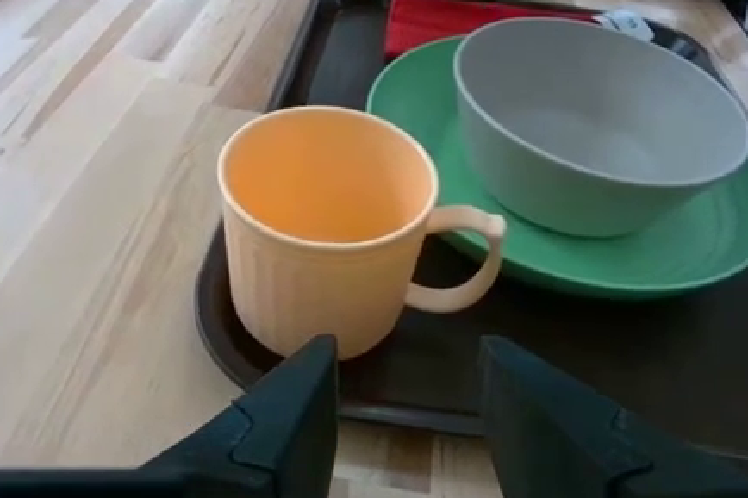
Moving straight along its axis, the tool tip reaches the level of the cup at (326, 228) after 17.6 centimeters.
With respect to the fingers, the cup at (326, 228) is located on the left.
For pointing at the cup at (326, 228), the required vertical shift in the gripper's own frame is down.
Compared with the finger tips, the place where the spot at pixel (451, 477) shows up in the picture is lower.
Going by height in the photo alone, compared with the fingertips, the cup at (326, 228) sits higher.
